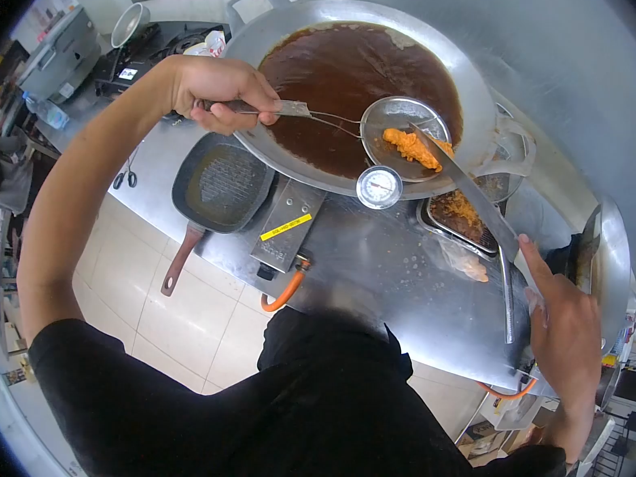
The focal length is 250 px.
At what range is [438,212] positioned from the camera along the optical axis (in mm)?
564

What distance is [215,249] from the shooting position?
1.876 ft

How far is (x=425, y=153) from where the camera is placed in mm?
327

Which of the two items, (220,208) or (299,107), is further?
(220,208)

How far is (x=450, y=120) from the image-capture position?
38.5 cm

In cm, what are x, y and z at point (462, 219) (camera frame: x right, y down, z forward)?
(36.1, -4.8, 54.8)

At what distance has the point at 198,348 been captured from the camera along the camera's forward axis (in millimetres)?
1374

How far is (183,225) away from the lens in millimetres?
547

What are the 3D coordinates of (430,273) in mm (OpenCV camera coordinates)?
(289, 89, 589)

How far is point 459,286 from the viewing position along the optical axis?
1.952ft

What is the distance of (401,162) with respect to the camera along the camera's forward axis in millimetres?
363

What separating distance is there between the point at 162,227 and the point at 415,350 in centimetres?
73.0

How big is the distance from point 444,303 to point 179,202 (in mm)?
738

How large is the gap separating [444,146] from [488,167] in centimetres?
7.6

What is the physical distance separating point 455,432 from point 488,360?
58.32 inches

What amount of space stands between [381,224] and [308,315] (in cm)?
27.5

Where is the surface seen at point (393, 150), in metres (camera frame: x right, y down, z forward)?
(0.120, -0.142, 0.371)

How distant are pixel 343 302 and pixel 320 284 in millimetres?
69

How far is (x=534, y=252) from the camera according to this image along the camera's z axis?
0.547 feet
